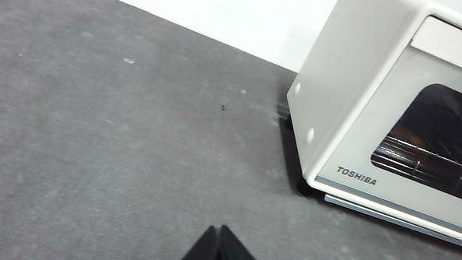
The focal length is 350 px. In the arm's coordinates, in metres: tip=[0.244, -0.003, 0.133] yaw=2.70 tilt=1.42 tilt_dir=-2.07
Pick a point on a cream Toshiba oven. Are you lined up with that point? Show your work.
Cream Toshiba oven: pixel (374, 95)
Going straight down, the gripper lands: below the picture
Gap right in the picture ≈ 0.125 m
Gap up in the picture ≈ 0.180 m
Picture right, in the arm's axes = (cos(yaw), sin(yaw)) = (cos(2.70), sin(2.70)) = (-0.904, 0.427)
Picture up, in the arm's axes = (-sin(yaw), cos(yaw)) = (-0.427, -0.904)
Move = gap right * picture right + gap up * picture up = 0.125 * (-0.904, 0.427) + 0.180 * (-0.427, -0.904) = (-0.190, -0.109) m
New position = tip + move = (0.244, -0.003) + (-0.190, -0.109) = (0.054, -0.112) m
Length of the move = sqrt((-0.190)^2 + (-0.109)^2) = 0.219 m
Lined up (within 0.02 m)? 0.219 >= 0.02, so no
